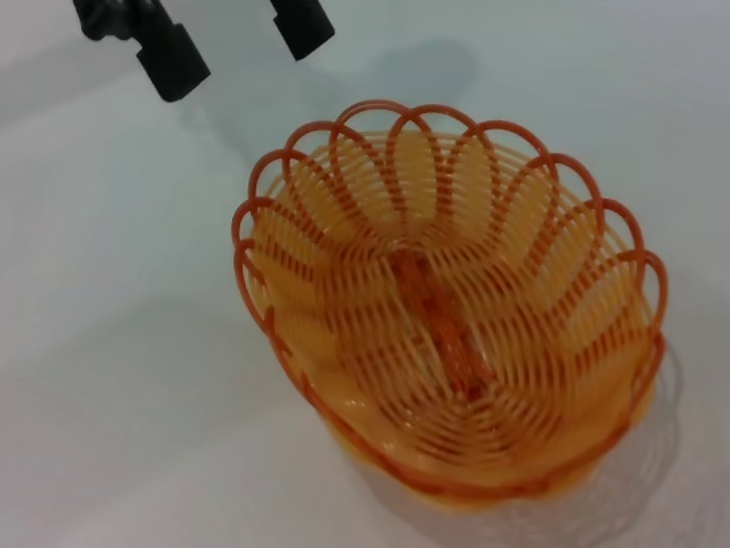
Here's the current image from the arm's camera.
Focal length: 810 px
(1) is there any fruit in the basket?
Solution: no, the basket is empty.
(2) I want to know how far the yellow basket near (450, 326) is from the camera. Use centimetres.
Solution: 30.0cm
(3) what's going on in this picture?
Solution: an empty orange and yellow woven basket with a looped rim sits on a plain pale surface, with two dark gripper tips showing at the top.
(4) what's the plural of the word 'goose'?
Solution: the plural of goose is geese.
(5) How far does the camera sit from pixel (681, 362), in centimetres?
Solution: 31.6cm
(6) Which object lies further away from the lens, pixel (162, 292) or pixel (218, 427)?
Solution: pixel (162, 292)
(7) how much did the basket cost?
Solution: can't tell from the photo.
